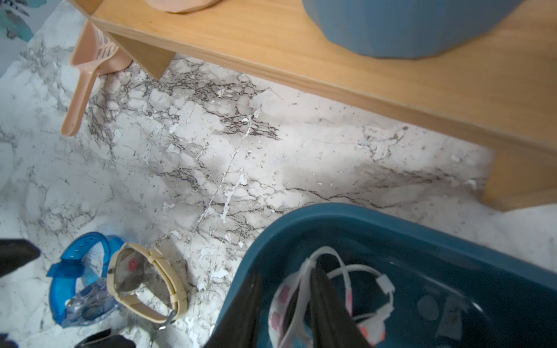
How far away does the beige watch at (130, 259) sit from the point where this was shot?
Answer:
17.0 centimetres
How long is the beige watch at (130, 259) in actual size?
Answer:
7.1 centimetres
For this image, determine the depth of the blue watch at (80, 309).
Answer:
14.8 centimetres
